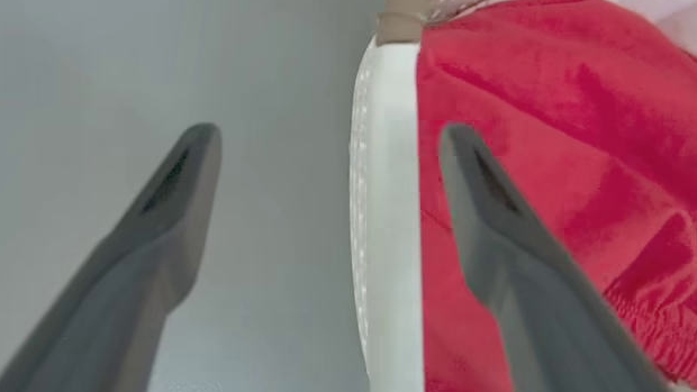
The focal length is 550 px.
Where along the depth axis is the point at (663, 149), counting from the camera?
Roughly 196mm.
Where along the depth axis is the point at (106, 45), counting from the camera?
Roughly 238mm.
Where along the depth axis is the point at (522, 11), counting from the camera?
Roughly 202mm.
